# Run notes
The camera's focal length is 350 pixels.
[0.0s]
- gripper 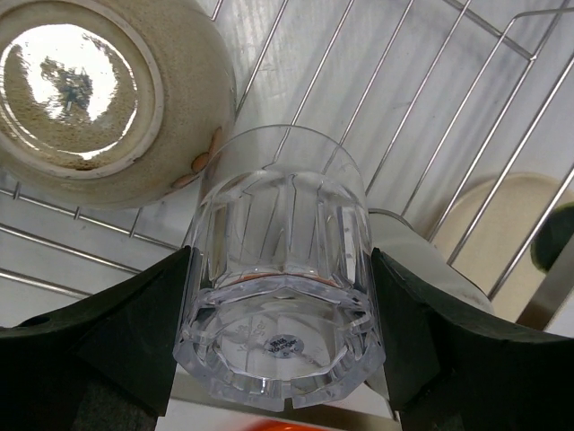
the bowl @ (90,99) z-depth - 4.7 inches
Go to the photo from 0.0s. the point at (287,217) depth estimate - 4.6 inches
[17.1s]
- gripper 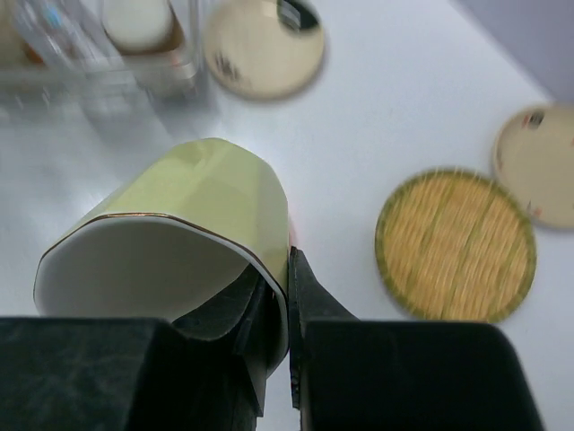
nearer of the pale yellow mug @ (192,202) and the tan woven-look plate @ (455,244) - the pale yellow mug
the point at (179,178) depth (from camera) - 5.0 inches
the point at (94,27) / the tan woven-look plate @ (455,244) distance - 17.2 inches
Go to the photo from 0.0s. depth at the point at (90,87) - 4.6 inches
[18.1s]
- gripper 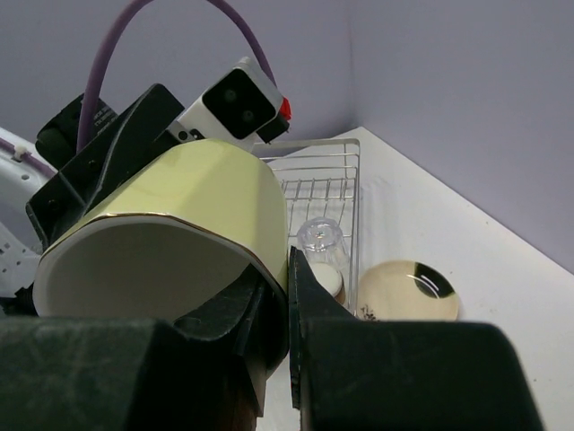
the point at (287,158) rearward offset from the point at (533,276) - 14.0 inches
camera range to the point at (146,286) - 6.0 inches
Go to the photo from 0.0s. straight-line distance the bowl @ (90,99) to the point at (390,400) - 5.5 inches
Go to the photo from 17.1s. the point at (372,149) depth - 16.7 inches
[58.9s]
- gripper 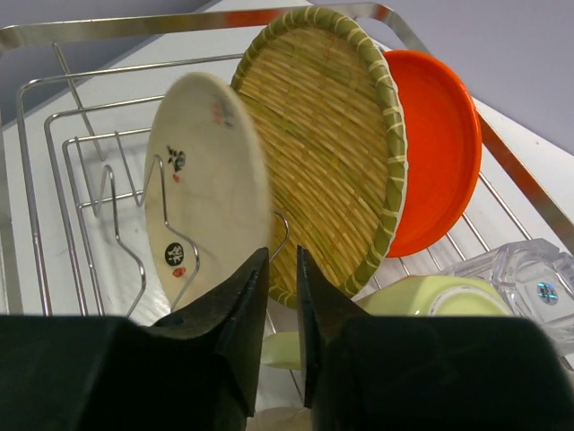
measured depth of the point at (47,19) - 12.6 inches
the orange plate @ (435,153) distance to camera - 9.5 inches
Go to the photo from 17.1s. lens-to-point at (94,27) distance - 13.2 inches
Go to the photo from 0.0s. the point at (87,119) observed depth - 4.7 inches
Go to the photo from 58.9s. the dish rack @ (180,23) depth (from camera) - 9.9 inches
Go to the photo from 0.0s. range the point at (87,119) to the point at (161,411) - 3.9 inches
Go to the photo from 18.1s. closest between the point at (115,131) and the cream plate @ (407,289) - the point at (115,131)
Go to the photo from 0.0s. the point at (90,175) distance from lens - 5.0 inches
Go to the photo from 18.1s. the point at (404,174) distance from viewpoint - 30.4 inches
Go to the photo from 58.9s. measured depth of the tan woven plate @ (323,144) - 7.9 inches
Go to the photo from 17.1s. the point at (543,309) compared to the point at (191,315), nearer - the point at (191,315)
